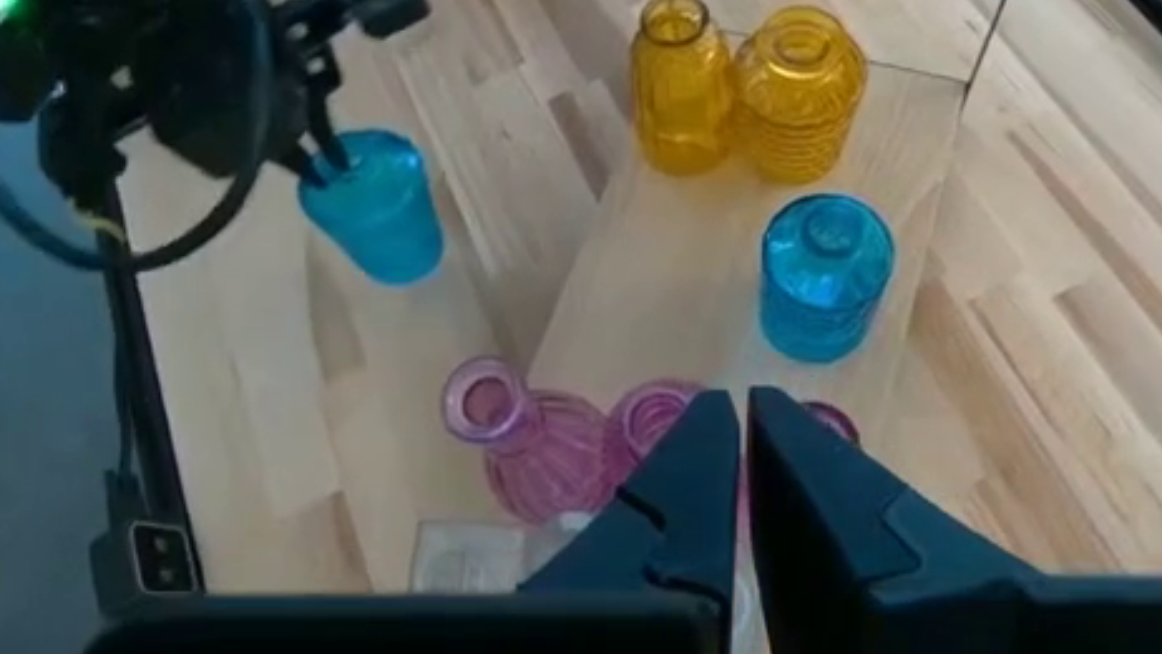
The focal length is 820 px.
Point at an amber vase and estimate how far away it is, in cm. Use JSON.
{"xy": [682, 81], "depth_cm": 44.1}
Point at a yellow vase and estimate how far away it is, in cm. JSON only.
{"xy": [801, 59], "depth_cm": 42.1}
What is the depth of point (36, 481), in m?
1.416
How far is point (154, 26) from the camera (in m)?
0.323
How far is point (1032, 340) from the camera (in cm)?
49.5
